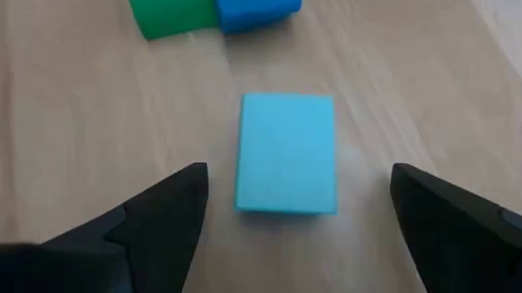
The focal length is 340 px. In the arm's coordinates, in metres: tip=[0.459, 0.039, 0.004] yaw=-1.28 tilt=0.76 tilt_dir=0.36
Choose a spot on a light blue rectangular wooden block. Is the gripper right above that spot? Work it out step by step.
Light blue rectangular wooden block: pixel (287, 153)
Going straight down, the gripper lands at: (301, 174)
Error right in the image: about -0.005 m
Error up in the image: about 0.004 m
Image right, in the arm's axes = (cos(yaw), sin(yaw)) = (cos(-1.28), sin(-1.28)) = (0.287, -0.958)
Image up, in the arm's axes = (-sin(yaw), cos(yaw)) = (0.958, 0.287)
Move = error right * image right + error up * image up = -0.005 * (0.287, -0.958) + 0.004 * (0.958, 0.287) = (0.002, 0.006) m
New position = tip + move = (0.459, 0.039) + (0.002, 0.006) = (0.461, 0.045) m
Length of the move = sqrt(0.002^2 + 0.006^2) = 0.006 m
Lined up (within 0.02 m)? 0.006 < 0.02, so yes
